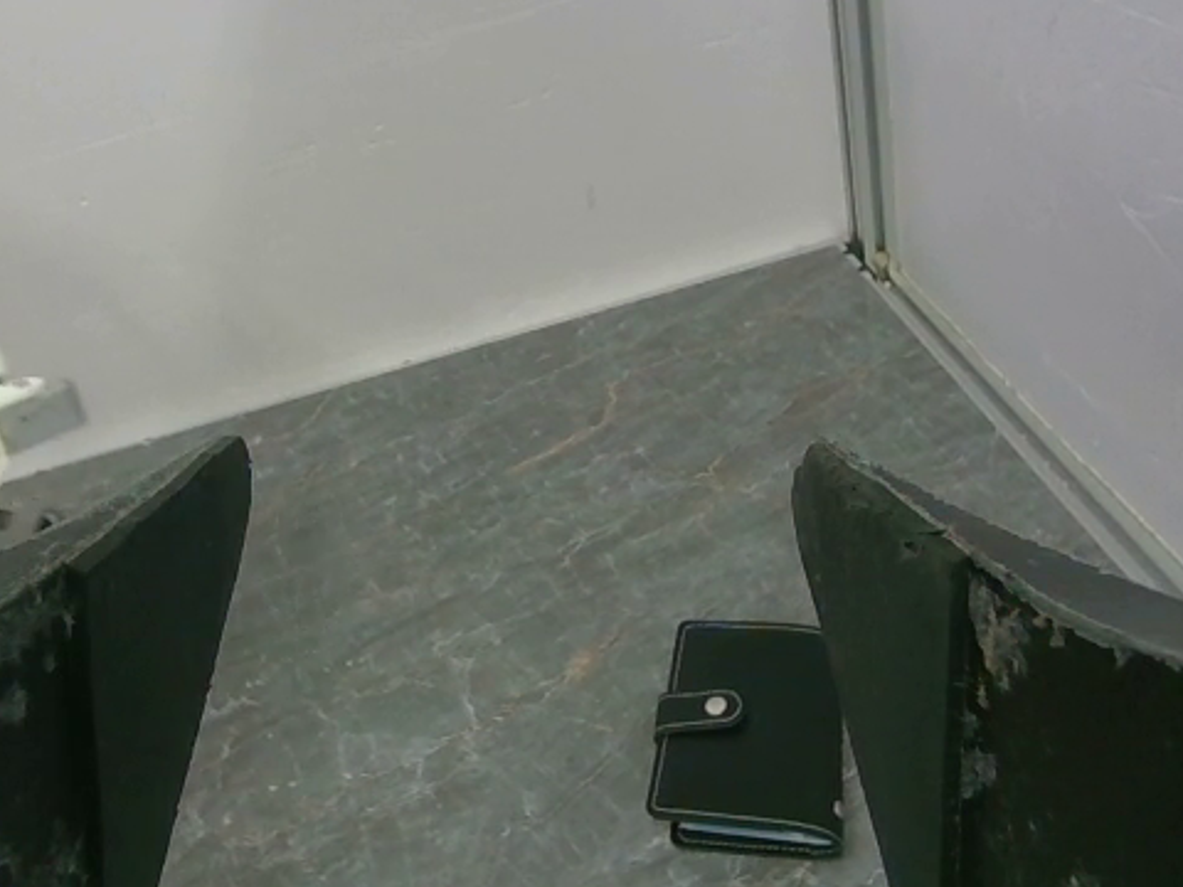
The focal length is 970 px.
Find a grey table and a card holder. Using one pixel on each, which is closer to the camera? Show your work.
Grey table: at (486, 417), depth ≈ 70.2 cm
Card holder: at (752, 737), depth ≈ 42.2 cm
Comparison: 42.2 < 70.2
Answer: card holder
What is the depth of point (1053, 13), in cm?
48.0
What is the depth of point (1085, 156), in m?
0.487
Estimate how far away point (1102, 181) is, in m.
0.475
